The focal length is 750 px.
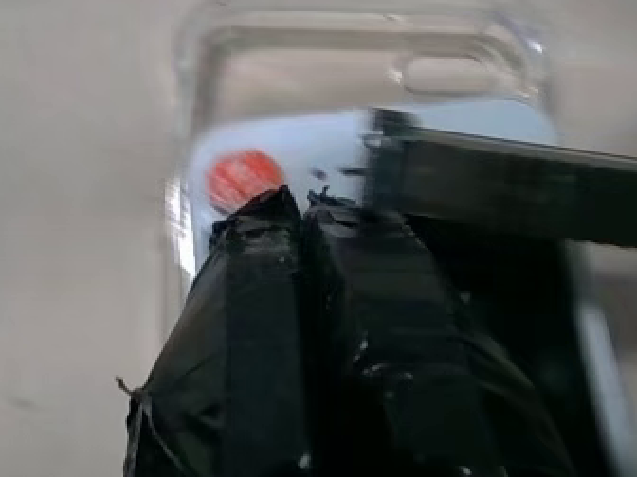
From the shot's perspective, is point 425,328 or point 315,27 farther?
point 315,27

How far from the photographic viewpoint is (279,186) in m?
0.11

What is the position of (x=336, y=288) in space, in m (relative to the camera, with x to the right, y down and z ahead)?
(0.002, 0.005, 0.072)

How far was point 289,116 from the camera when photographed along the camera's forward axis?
11.9 centimetres

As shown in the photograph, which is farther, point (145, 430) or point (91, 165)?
point (91, 165)

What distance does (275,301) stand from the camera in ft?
0.23

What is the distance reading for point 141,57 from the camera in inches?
4.60

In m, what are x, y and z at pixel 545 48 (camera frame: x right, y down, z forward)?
(0.038, -0.032, 0.129)

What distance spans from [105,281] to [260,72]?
41 mm

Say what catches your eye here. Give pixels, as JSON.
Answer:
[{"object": "clear plastic phone case", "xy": [357, 35]}]

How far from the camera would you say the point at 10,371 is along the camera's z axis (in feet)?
0.35

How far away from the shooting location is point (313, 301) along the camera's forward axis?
0.07 m

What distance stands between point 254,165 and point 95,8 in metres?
0.04

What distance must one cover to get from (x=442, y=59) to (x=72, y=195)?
0.211ft

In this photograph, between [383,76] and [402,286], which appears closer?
[402,286]

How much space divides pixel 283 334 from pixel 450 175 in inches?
1.28

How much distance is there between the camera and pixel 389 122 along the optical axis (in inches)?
4.33

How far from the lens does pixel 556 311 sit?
0.347 feet
